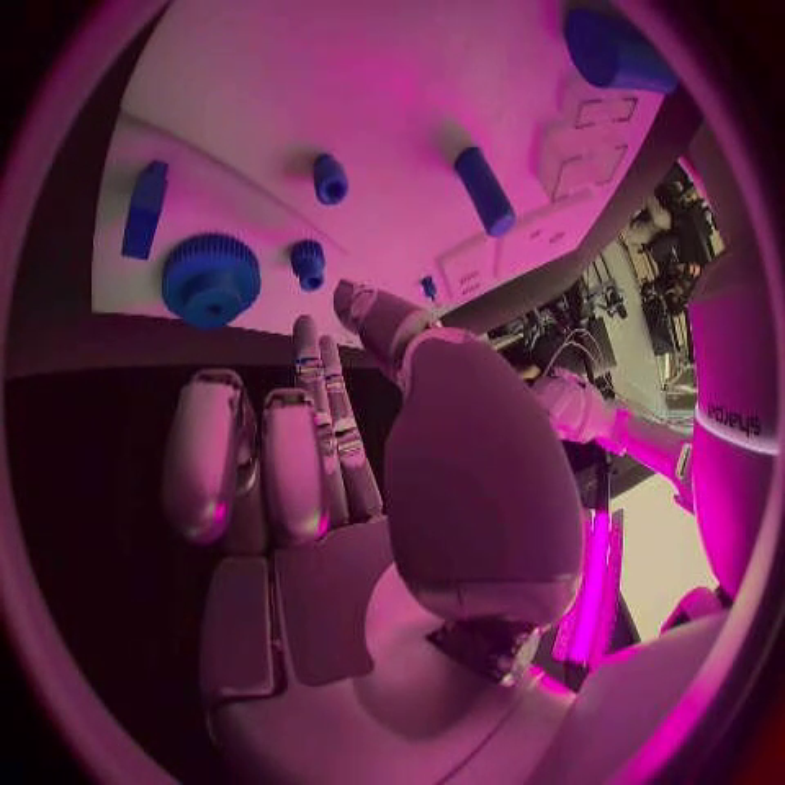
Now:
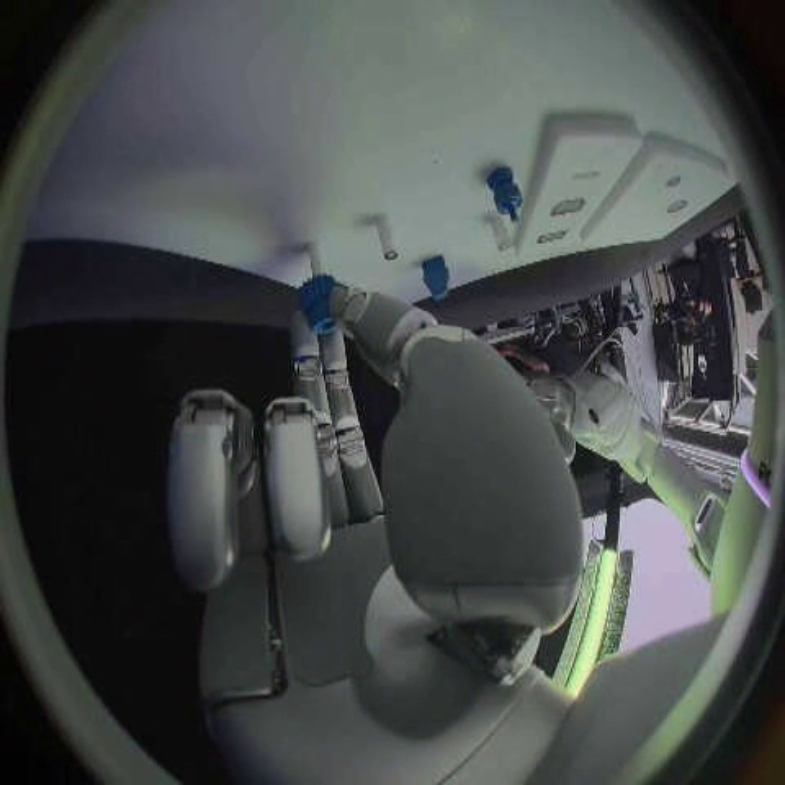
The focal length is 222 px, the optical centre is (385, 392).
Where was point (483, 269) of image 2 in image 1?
[438, 312]
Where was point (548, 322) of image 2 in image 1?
[534, 325]
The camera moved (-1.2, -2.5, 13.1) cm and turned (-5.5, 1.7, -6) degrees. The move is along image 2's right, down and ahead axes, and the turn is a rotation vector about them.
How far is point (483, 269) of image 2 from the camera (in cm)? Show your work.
Same point in image 1: (438, 312)
Lens distortion: too large to triangulate
Estimated depth ≈ 19.5 cm
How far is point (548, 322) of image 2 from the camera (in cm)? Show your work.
Same point in image 1: (534, 325)
Lens distortion: too large to triangulate
Estimated depth ≈ 110.6 cm
